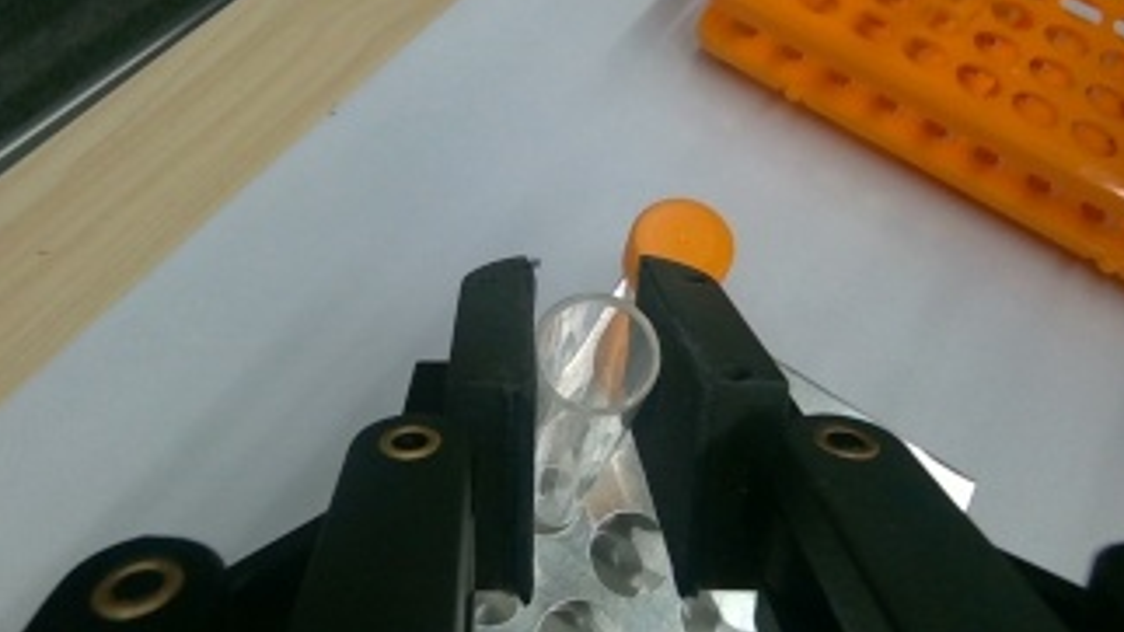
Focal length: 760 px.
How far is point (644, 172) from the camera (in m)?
0.31
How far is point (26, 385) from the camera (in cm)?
25.4
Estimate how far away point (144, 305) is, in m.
0.27
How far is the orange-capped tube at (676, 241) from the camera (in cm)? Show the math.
Physical size ~ 2.2 cm
Edges: (628, 246), (735, 237)
Size in the image = sqrt((735 - 628)**2 + (246 - 237)**2) = 107 px
Distance = focal length * physical size / size in the image = 760 * 2.2 / 107 = 15.6 cm
